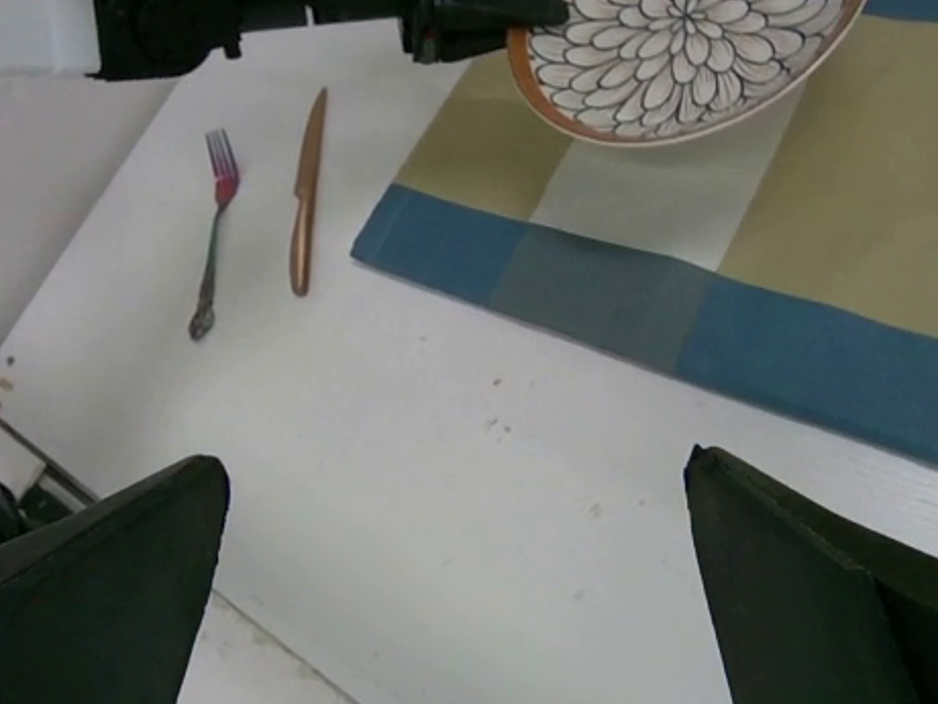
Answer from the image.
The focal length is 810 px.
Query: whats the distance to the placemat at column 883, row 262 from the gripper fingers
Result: Close to 0.364 metres.
